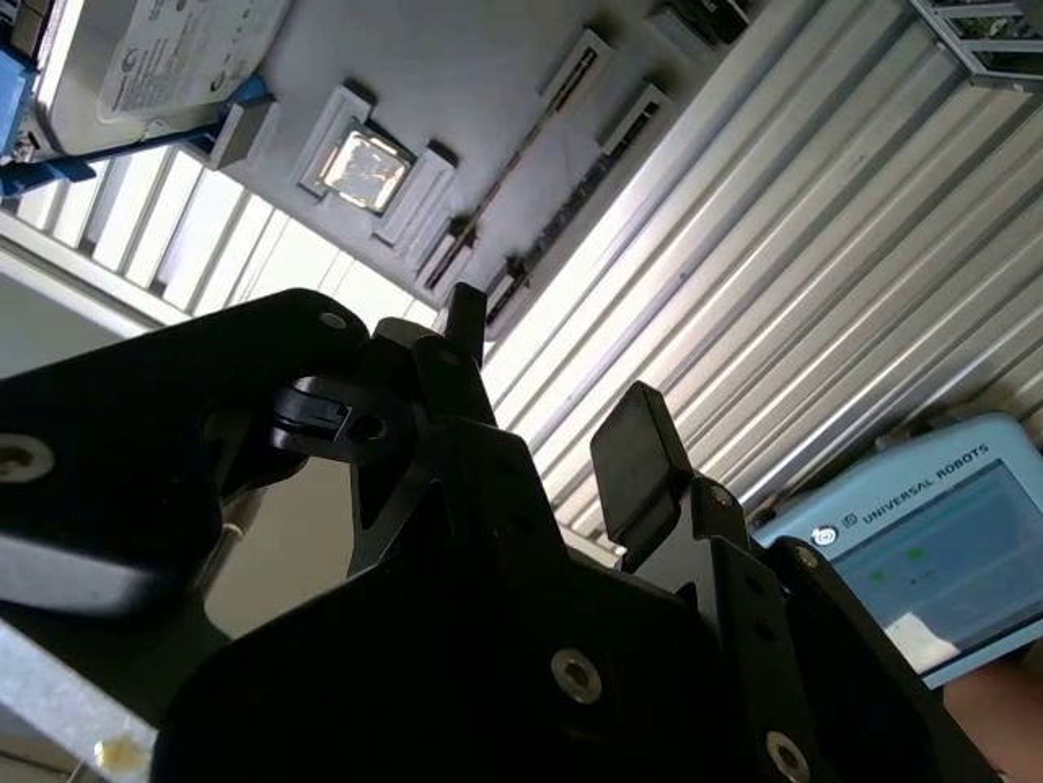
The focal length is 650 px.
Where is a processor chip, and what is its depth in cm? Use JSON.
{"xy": [367, 170], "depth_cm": 31.6}
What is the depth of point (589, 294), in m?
0.363
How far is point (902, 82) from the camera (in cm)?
30.9
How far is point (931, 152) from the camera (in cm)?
32.5
